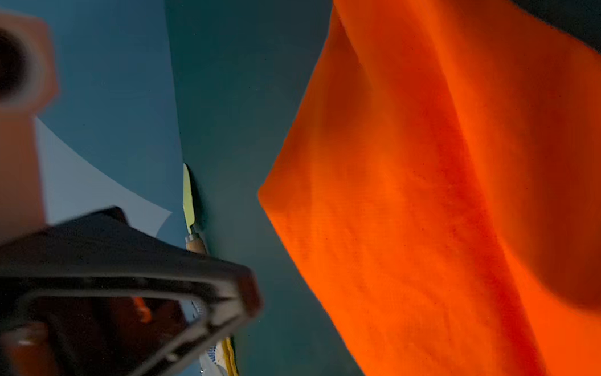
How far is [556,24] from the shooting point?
4.29 inches

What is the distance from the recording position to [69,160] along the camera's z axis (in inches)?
23.66

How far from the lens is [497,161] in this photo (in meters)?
0.099

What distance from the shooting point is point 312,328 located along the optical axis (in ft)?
1.045

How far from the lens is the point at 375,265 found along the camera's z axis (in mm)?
159

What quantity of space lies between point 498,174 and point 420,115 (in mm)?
38

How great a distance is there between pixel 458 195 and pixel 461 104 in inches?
1.28

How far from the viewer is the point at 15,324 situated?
12.7 cm

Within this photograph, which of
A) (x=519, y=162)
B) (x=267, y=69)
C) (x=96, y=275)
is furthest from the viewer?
(x=267, y=69)

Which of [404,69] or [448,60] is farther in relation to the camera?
[404,69]

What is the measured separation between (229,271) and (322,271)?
81 mm

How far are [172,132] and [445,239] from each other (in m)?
0.550

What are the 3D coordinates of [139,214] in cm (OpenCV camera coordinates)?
(-23.6, 3.8, 66.1)

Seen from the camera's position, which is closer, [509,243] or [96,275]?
[509,243]

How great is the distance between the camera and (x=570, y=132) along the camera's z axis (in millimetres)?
92

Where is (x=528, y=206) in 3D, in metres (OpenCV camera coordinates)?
(0.063, 0.005, 0.095)

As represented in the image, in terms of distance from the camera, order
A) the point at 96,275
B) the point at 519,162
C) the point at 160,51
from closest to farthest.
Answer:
1. the point at 519,162
2. the point at 96,275
3. the point at 160,51

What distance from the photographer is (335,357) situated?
11.48 inches

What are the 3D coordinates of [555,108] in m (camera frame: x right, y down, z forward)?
(0.071, -0.021, 0.094)

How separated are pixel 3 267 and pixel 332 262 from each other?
11.1 centimetres

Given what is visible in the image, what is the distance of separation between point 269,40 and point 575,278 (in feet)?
0.833

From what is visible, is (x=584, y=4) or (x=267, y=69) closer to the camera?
(x=584, y=4)

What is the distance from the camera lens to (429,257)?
135 mm
